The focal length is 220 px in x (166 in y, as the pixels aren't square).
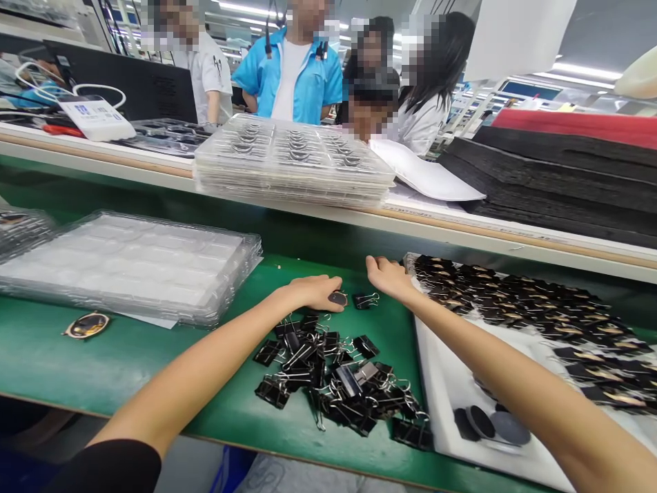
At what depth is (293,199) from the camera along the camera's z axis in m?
0.273

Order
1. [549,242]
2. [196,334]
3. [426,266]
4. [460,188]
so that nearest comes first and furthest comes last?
[196,334], [549,242], [460,188], [426,266]

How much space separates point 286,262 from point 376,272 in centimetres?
21.6

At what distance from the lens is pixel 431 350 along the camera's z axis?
1.183 feet

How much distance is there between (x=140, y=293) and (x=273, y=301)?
21.0cm

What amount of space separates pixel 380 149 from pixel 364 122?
63.1 cm

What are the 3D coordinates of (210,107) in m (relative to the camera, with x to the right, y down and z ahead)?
(-0.655, -1.020, 1.152)

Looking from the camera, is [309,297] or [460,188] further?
[460,188]

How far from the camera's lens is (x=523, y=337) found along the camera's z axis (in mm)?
452

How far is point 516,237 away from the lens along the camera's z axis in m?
0.361

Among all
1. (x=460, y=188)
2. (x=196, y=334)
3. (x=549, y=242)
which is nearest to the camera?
(x=196, y=334)

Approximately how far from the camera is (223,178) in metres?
0.233

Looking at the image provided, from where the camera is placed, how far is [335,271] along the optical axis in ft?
1.729

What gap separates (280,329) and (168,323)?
0.569 ft

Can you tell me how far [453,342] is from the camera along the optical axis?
30.7cm

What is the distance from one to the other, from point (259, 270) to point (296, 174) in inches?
12.28

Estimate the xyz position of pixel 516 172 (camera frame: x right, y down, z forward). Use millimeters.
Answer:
(257, -135, 331)

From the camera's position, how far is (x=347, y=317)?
1.382ft

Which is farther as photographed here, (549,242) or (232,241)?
(232,241)

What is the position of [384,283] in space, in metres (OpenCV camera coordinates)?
(0.098, 0.087, 0.398)

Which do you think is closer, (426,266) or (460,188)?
(460,188)

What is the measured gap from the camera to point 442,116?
101.6 centimetres

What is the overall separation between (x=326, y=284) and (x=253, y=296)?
0.143m
